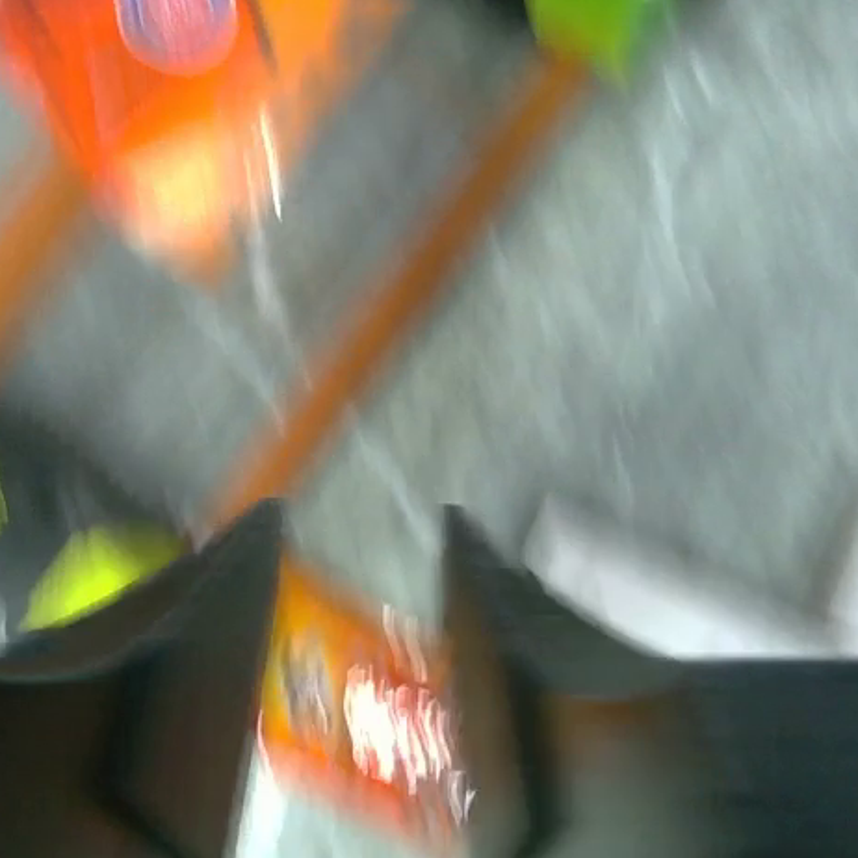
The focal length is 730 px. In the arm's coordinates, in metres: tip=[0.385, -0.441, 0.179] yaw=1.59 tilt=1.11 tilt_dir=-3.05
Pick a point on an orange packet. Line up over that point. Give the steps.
Orange packet: at (357, 706)
Going straight down, the gripper lands at: (432, 557)
Offset right in the image: about -0.026 m
Offset up in the image: about -0.057 m
Image right, in the arm's axes = (cos(yaw), sin(yaw)) = (cos(1.59), sin(1.59)) = (-0.019, 1.000)
Image up, in the arm's axes = (-sin(yaw), cos(yaw)) = (-1.000, -0.019)
Move = offset right * image right + offset up * image up = -0.026 * (-0.019, 1.000) + (-0.057) * (-1.000, -0.019) = (0.057, -0.025) m
Target = tip + move = (0.385, -0.441) + (0.057, -0.025) = (0.442, -0.466) m
Distance to move = sqrt(0.057^2 + (-0.025)^2) = 0.062 m
Already lined up (within 0.02 m)? 0.062 >= 0.02, so no
